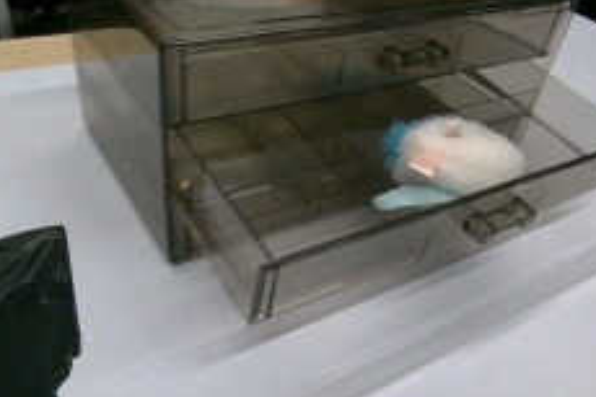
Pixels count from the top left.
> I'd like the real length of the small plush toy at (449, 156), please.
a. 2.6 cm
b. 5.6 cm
b
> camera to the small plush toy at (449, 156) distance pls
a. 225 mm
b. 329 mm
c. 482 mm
a
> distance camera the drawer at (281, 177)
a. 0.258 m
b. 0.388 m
a
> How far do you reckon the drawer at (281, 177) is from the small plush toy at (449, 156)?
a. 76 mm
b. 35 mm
a
